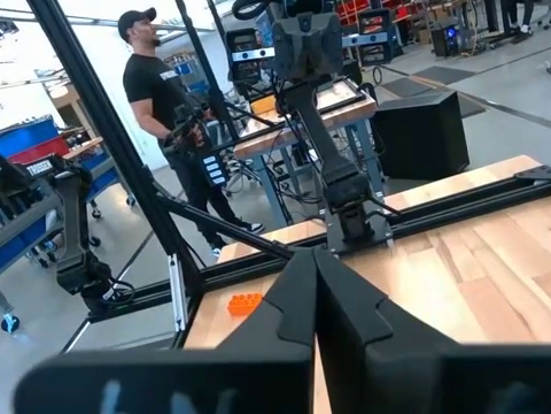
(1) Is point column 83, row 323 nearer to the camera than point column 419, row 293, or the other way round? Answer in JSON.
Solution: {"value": "point column 419, row 293"}
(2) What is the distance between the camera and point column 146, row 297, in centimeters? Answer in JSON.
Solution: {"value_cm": 84.6}
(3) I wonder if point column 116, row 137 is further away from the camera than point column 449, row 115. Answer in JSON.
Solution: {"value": false}
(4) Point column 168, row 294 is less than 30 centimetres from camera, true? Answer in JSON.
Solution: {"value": false}
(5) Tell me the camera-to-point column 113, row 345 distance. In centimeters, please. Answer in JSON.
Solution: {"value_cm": 229.4}
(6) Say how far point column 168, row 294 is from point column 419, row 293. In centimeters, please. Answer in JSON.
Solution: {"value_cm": 52.5}
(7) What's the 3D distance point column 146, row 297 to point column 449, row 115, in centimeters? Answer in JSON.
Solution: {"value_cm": 225.1}
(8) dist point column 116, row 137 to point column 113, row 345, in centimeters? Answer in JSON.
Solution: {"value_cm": 202.0}
